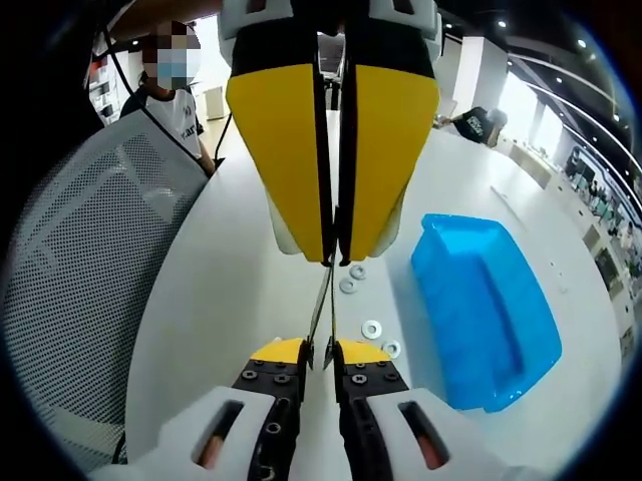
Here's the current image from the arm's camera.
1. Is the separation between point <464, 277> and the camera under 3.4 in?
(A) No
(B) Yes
(A)
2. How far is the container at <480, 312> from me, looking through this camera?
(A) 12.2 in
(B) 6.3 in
(B)
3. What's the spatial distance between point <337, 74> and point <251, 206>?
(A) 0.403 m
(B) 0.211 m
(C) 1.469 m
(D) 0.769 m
(D)
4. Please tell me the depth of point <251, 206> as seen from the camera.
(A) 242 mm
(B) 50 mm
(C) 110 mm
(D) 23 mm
(A)
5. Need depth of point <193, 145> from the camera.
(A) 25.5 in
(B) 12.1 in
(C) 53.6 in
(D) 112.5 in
(A)
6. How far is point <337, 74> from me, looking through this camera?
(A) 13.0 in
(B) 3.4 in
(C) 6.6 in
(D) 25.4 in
(D)
